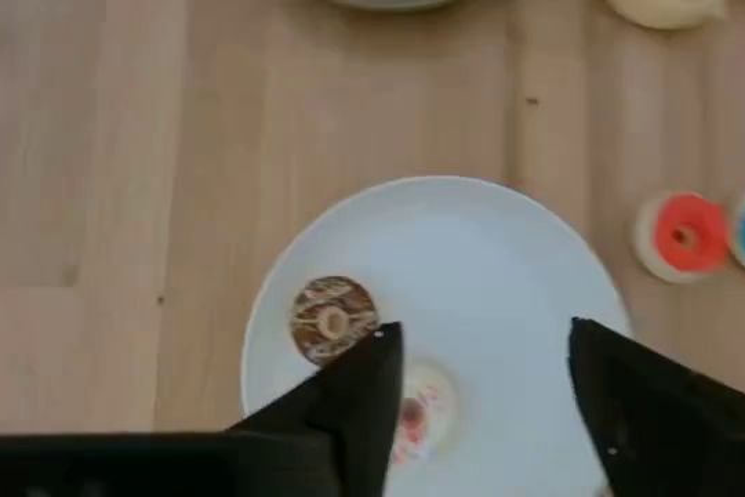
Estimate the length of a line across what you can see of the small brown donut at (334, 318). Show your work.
Physical size ≈ 4.2 cm
Opposite edges: (294, 339), (364, 289)
Size in pixels = sqrt((364 - 294)^2 + (339 - 289)^2) = 86 px
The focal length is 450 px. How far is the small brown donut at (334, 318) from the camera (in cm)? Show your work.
Distance from the camera = focal length * physical size / size in pixels = 450 * 4.2 / 86 = 22.0 cm
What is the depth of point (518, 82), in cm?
25.9
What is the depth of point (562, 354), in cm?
23.9
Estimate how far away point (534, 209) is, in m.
0.231
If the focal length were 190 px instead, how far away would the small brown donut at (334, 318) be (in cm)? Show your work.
Distance from the camera = focal length * physical size / size in pixels = 190 * 4.2 / 86 = 9.3 cm
